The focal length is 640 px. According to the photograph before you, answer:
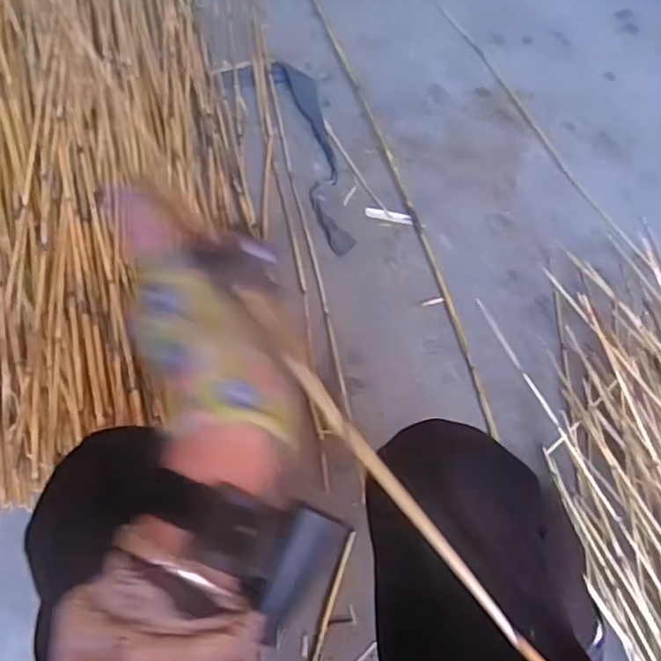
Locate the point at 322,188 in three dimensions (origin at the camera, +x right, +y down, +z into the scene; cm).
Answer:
(-1.2, -21.9, 105.2)

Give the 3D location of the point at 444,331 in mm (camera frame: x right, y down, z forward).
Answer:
(167, 6, 944)

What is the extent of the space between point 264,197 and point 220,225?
91 millimetres

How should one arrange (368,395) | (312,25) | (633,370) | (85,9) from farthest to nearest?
1. (312,25)
2. (85,9)
3. (368,395)
4. (633,370)

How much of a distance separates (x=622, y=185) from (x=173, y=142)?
0.725 metres

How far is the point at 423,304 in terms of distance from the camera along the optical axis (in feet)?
3.159

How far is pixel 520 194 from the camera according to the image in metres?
1.088

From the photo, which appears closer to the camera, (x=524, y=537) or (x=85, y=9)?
(x=524, y=537)

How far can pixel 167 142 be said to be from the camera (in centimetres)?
102.8

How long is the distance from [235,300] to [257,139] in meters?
0.835

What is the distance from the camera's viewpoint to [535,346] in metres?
0.928

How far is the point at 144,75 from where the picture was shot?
1.081 metres

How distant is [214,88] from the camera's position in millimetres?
1123

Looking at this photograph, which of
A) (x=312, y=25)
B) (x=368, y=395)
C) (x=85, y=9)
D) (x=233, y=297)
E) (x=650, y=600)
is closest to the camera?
(x=233, y=297)

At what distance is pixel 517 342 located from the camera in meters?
0.941

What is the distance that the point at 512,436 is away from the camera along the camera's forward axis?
34.62 inches

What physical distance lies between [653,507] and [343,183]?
2.159ft

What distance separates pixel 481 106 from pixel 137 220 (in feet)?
2.113

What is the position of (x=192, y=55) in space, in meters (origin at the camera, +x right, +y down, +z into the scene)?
(-0.234, -0.457, 1.142)

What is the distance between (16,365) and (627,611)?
78.9 cm

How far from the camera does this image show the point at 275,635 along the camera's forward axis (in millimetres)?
735

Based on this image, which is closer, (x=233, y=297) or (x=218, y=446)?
(x=218, y=446)

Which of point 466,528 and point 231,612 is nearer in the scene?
point 231,612
